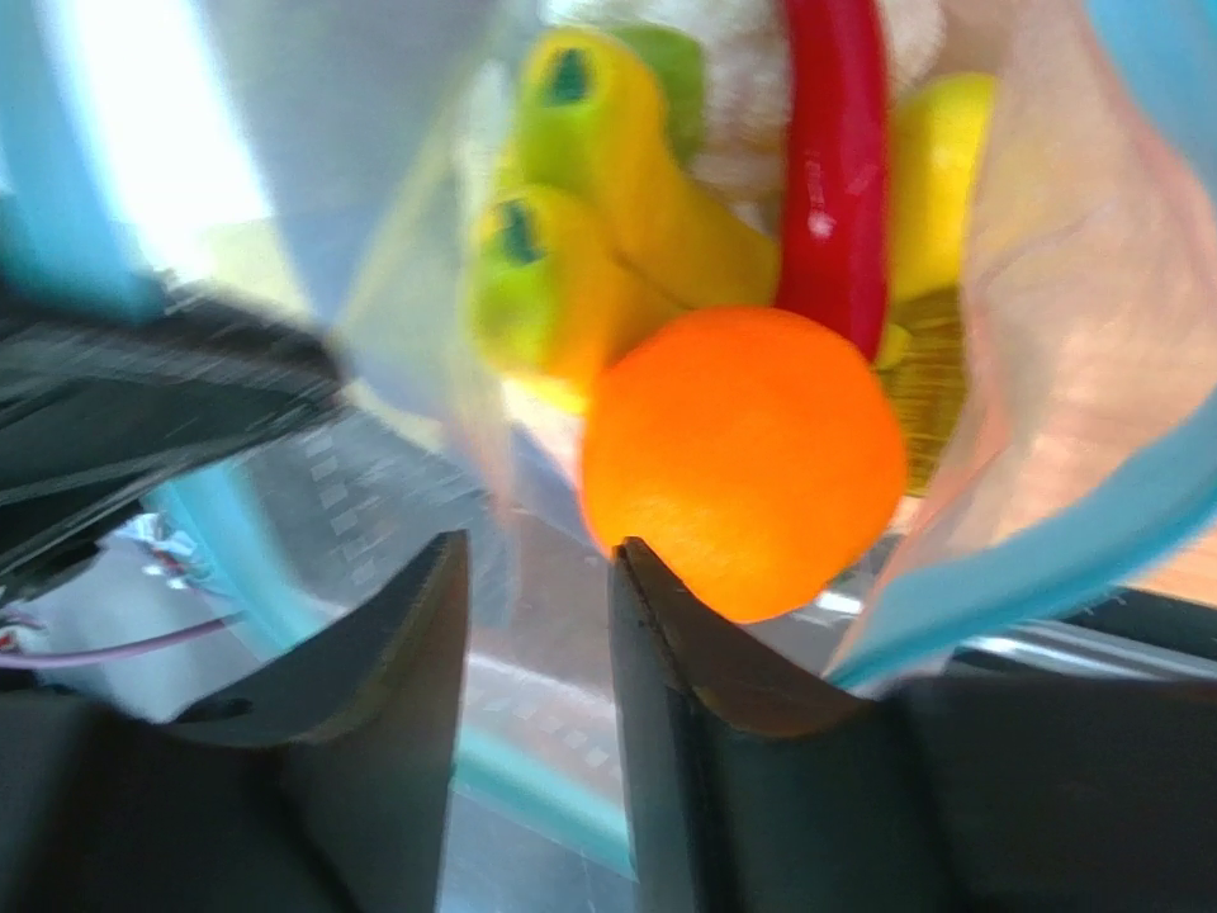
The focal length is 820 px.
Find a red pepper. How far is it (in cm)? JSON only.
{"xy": [833, 223], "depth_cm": 21.0}
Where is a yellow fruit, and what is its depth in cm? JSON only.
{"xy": [940, 118], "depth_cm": 22.5}
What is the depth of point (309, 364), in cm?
11.7
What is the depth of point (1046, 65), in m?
0.24
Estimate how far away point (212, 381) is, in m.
0.11
